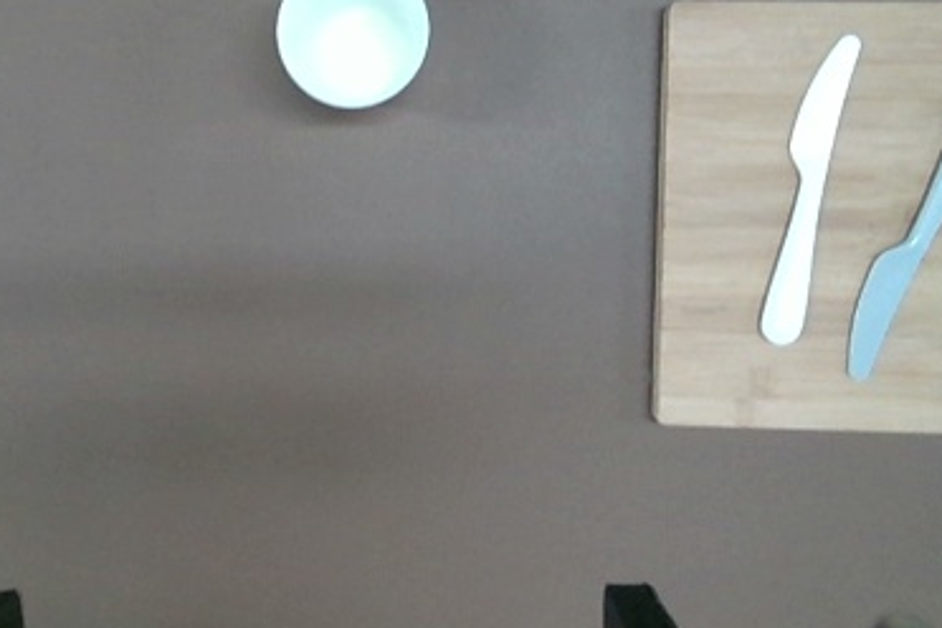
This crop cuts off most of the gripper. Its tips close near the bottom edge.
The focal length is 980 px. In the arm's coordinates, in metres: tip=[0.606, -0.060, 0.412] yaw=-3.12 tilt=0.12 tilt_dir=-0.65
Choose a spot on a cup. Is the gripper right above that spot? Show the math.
Cup: at (353, 18)
Going straight down, the gripper lands at: (418, 315)
Error right in the image ≈ -0.030 m
Error up in the image ≈ 0.164 m
Image right, in the arm's axes = (cos(yaw), sin(yaw)) = (cos(-3.12), sin(-3.12)) = (-1.000, -0.022)
Image up, in the arm's axes = (-sin(yaw), cos(yaw)) = (0.022, -1.000)
Move = error right × image right + error up × image up = -0.030 × (-1.000, -0.022) + 0.164 × (0.022, -1.000) = (0.034, -0.163) m
Goal = tip + move = (0.606, -0.060) + (0.034, -0.163) = (0.640, -0.223) m
Distance to move = √(0.034² + (-0.163)²) = 0.167 m
Lined up (within 0.02 m)? 0.167 ≥ 0.02, so no
